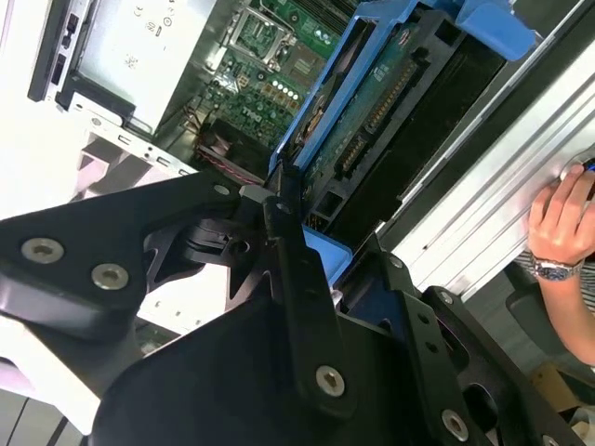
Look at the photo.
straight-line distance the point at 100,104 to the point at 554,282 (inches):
26.5
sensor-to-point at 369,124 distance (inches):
4.9
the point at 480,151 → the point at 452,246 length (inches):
11.7
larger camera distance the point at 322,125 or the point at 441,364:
point at 322,125
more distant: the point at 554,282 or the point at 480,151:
point at 554,282
